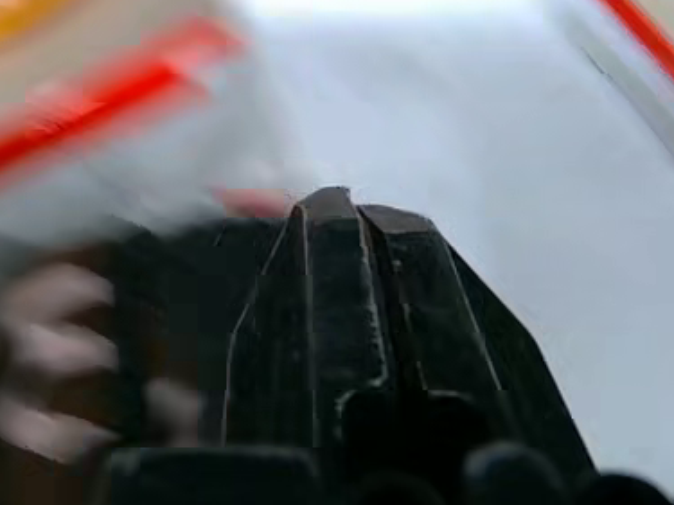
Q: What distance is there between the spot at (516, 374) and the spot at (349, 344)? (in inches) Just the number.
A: 0.6
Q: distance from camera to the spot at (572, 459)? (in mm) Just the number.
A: 68
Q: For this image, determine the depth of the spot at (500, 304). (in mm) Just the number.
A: 74
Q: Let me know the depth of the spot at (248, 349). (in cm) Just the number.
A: 7.2
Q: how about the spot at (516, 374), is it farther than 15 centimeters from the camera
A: No
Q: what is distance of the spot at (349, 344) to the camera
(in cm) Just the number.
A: 6.7
